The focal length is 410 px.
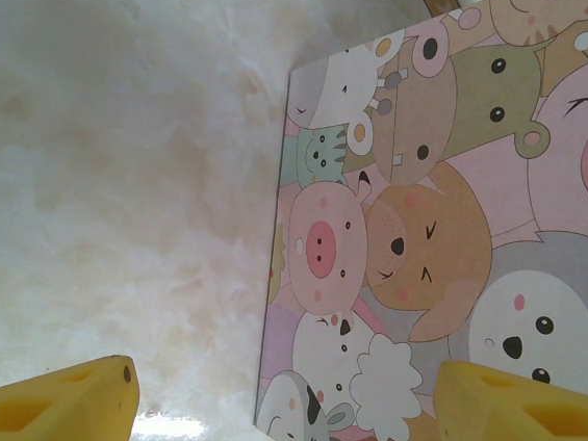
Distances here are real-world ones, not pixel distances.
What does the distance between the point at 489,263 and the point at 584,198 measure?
3.5 centimetres

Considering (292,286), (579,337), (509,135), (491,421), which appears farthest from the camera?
(292,286)

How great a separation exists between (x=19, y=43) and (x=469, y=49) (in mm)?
171

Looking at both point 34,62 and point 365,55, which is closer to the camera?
point 34,62

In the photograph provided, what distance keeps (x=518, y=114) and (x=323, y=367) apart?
13.8cm

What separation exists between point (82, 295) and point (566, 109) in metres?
0.192

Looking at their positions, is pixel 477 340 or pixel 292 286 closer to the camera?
pixel 477 340

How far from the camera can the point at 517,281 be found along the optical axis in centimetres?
13.5

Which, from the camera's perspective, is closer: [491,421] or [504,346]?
[491,421]

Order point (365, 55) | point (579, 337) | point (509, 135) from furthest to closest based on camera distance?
point (365, 55), point (509, 135), point (579, 337)

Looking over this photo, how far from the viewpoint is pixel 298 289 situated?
8.62 inches

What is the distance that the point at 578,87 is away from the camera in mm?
128

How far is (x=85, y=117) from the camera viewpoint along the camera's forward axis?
0.170 m

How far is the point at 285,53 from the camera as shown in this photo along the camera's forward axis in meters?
0.239

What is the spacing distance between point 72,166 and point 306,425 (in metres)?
0.166

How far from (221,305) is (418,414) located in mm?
110

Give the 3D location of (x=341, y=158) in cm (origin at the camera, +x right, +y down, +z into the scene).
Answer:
(2.3, -3.0, 20.2)

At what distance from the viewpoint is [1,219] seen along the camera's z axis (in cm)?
15.1

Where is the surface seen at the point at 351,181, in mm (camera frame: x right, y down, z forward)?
(27, -18, 196)

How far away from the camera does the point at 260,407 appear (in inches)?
9.20

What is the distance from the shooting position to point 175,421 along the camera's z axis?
0.662 ft

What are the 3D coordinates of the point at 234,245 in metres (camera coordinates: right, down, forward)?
(-0.032, 0.014, 0.221)

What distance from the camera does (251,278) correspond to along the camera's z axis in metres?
0.229
